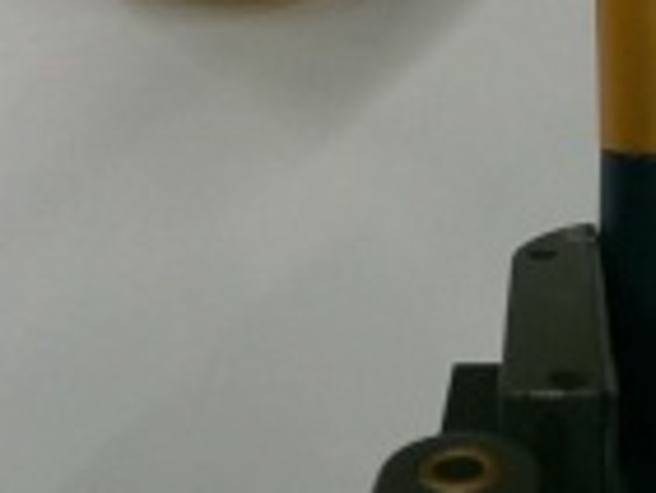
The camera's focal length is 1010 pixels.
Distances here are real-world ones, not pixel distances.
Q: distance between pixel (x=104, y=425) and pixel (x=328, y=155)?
~2.8 inches
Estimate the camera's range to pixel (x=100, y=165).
~9.2 inches
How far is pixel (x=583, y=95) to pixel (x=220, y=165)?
~3.3 inches
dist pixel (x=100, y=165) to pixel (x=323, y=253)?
~2.1 inches
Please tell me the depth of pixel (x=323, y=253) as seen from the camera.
~8.5 inches
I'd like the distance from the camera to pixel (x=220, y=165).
~9.0 inches
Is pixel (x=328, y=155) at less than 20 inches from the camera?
yes
